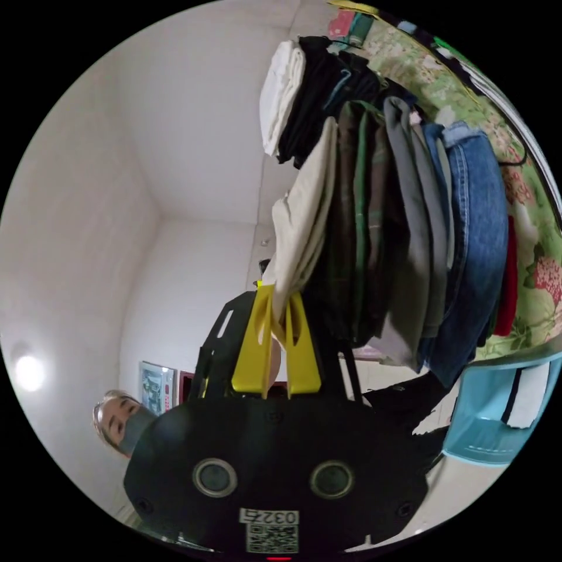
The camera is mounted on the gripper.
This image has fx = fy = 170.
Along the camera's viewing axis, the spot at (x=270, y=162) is 4.2 ft out.
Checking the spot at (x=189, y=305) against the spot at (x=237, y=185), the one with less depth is the spot at (x=237, y=185).
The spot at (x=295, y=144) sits 1.0 ft from the camera.
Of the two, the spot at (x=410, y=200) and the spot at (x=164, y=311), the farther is the spot at (x=164, y=311).
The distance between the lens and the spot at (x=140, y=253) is 6.0 ft.
